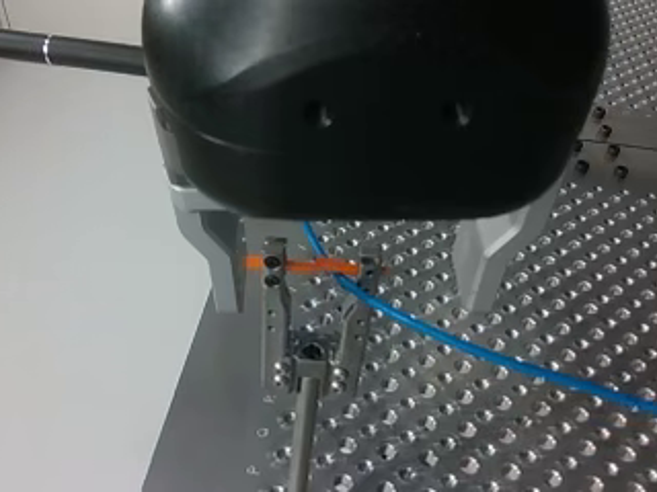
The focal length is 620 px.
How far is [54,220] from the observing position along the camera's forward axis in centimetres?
128.9

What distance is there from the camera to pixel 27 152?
146.3 cm

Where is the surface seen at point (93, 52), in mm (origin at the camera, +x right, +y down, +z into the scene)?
(-244, -201, 647)

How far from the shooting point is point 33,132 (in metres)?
1.521

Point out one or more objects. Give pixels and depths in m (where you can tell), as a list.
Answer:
- cable (481, 355)
- clip (313, 308): 0.373 m

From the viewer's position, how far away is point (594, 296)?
0.401 m

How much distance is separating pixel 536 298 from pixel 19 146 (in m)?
1.414

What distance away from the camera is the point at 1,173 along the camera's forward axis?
1.419 m

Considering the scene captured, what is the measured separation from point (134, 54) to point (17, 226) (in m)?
0.788

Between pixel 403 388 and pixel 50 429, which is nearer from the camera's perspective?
pixel 403 388

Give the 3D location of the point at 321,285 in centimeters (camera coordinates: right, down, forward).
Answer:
(-0.4, 2.5, 38.6)

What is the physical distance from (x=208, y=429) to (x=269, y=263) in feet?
0.565

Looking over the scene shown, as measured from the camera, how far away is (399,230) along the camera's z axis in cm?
43.2

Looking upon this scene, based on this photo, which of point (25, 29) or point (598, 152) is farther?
point (25, 29)

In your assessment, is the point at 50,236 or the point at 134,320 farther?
the point at 50,236

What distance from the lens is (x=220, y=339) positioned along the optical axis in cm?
35.0

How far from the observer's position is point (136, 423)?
3.035ft

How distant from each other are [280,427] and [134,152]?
1289mm
